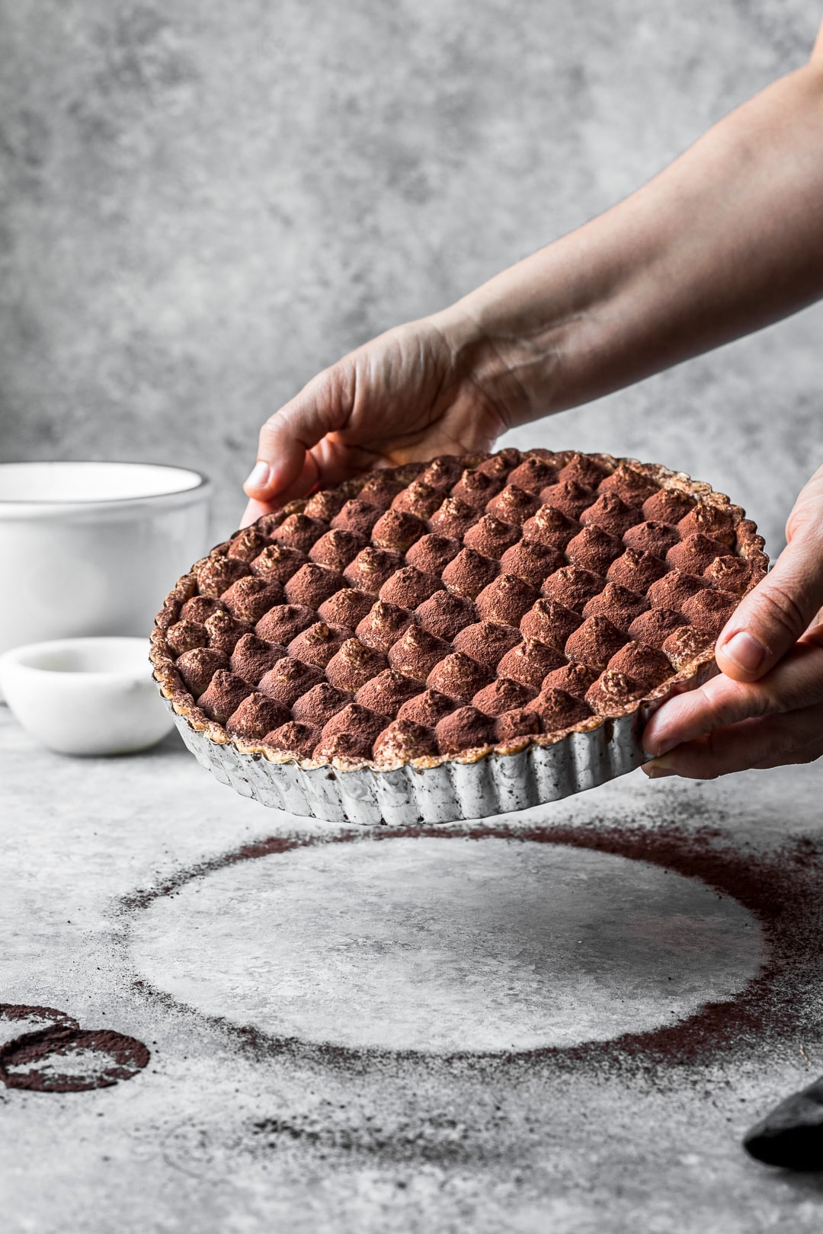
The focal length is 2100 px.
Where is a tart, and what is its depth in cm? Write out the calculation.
Position in the image: (452, 632)
Endpoints: (165, 696), (763, 558)
Size in the image = √((763 − 165)² + (696 − 558)²) = 614 px
Actual size ≈ 24.6 cm
Depth = focal length × actual size ÷ size in the image = 2100 × 24.6 ÷ 614 = 84.1 cm
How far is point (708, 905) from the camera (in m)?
0.89
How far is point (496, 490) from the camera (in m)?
0.93
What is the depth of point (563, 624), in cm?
83.0
